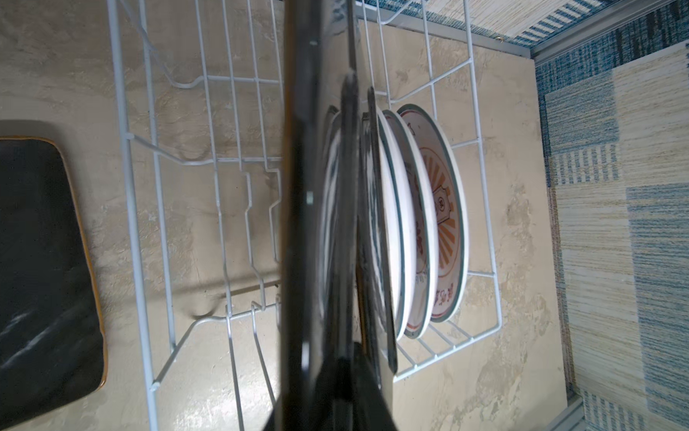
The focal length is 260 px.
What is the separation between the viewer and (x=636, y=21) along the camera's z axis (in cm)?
48.3

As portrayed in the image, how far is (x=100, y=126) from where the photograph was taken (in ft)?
0.740

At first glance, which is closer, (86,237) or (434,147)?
(434,147)

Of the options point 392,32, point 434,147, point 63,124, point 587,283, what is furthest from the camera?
point 587,283

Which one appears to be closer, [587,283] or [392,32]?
[392,32]

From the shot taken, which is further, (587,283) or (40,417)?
(587,283)

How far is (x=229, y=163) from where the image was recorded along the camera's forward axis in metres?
0.277

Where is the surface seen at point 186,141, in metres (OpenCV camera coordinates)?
(-0.164, -0.072, 0.258)

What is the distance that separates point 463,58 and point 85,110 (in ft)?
1.756

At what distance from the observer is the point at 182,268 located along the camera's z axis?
25.4 centimetres

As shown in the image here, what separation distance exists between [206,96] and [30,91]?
0.138 meters

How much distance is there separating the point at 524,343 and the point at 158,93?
696mm

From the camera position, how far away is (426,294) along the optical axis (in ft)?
0.590

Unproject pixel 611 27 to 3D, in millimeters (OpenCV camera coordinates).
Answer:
(498, -330, 504)

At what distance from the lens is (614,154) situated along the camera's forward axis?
0.528 meters

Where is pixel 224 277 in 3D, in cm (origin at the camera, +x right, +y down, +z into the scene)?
(-13.0, 6.2, 27.2)

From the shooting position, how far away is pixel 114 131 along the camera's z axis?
0.756 ft

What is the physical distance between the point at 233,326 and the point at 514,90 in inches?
24.79

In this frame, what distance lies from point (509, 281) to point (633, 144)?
0.326 meters

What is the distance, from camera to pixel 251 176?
0.288 m

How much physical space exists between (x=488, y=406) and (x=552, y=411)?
8.29 inches

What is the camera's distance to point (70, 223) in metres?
0.206

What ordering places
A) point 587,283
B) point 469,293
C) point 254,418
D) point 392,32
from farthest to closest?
1. point 587,283
2. point 469,293
3. point 392,32
4. point 254,418
